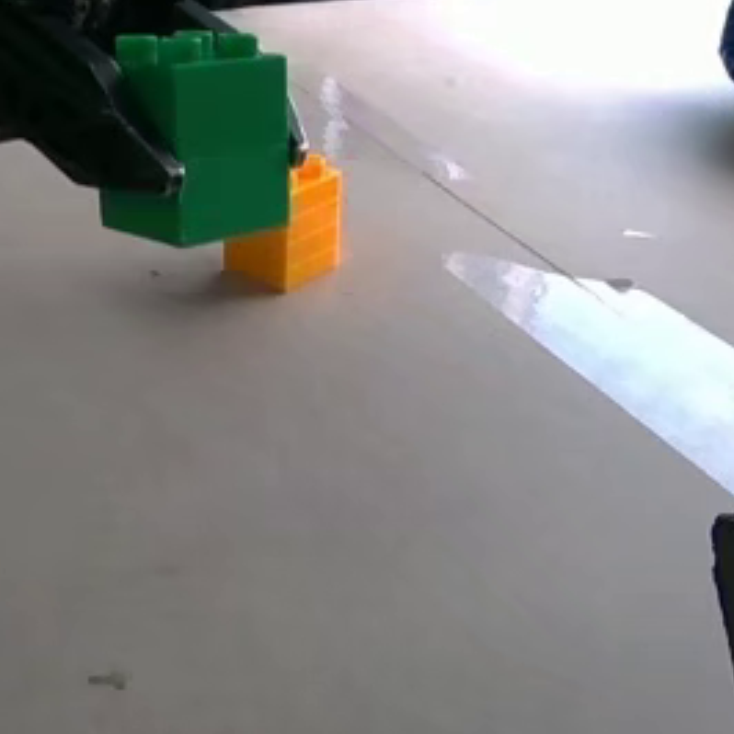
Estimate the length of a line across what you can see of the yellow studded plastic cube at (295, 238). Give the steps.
Physical size ≈ 4.4 cm
Endpoints: (257, 280), (340, 191)
Size in the image = √((340 − 257)² + (280 − 191)²) = 122 px
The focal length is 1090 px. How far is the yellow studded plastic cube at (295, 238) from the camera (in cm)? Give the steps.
Distance = focal length × physical size / size in the image = 1090 × 4.4 / 122 = 39.3 cm
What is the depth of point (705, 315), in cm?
37.5
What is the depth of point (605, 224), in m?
0.44
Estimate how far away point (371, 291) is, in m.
0.40
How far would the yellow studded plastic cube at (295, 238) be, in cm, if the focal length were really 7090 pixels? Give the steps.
Distance = focal length × physical size / size in the image = 7090 × 4.4 / 122 = 255.7 cm
